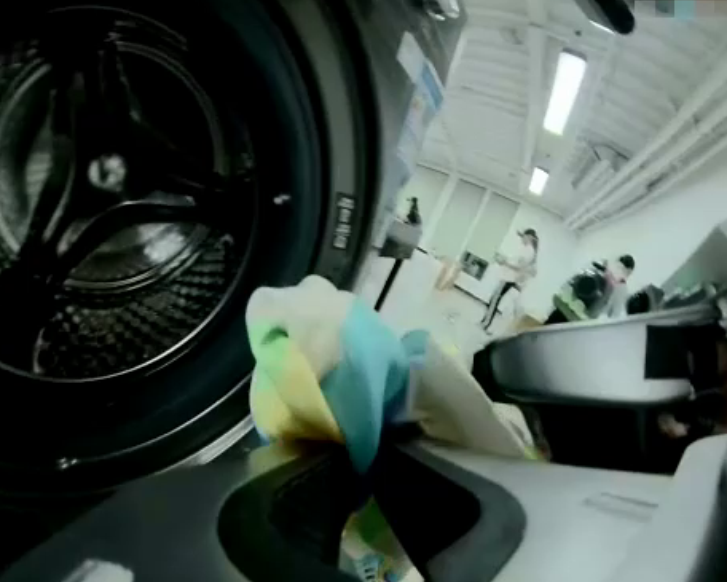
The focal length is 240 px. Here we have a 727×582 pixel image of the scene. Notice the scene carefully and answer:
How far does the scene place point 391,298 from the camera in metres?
2.792

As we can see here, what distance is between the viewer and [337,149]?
183 mm

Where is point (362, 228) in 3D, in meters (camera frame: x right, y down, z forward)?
(-0.001, -0.065, 0.250)

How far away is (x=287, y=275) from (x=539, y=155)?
425.1 centimetres

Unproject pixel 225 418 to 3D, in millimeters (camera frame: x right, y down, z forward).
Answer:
(-162, 146, 234)

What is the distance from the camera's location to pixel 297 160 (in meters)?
0.167

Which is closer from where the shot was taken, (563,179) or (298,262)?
(298,262)

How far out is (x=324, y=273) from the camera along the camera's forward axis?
25.0 centimetres

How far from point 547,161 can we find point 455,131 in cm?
155.2

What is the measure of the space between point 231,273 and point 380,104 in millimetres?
222

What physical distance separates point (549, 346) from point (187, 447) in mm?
341

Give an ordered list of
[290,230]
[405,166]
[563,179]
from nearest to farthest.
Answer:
[290,230], [405,166], [563,179]

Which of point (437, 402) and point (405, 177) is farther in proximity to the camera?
point (405, 177)

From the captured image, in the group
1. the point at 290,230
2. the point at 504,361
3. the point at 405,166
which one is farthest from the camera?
the point at 405,166

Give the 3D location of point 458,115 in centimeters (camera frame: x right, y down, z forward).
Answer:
(137.7, -263.4, 306.4)

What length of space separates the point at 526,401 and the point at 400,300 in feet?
9.220

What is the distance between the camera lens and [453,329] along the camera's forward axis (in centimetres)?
264.9

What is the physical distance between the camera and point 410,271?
3.212 m

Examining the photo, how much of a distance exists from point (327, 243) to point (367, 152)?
0.298 feet

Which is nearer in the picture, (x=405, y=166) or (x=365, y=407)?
(x=365, y=407)

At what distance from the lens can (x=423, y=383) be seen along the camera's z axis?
9.0 centimetres

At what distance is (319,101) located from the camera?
0.491 feet

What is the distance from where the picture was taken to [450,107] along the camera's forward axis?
2972 millimetres
